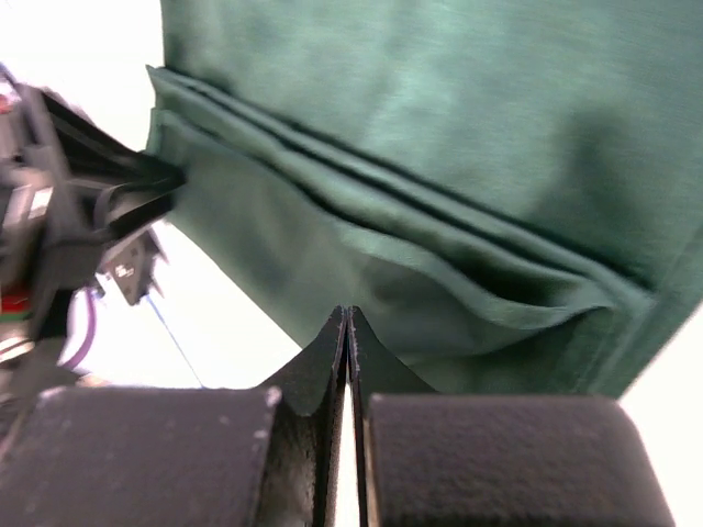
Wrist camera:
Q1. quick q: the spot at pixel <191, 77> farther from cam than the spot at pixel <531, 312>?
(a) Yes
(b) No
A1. a

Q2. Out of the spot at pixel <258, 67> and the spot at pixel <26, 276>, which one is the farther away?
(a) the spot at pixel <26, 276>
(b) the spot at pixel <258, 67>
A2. b

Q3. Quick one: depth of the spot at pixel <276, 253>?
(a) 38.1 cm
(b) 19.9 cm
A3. b

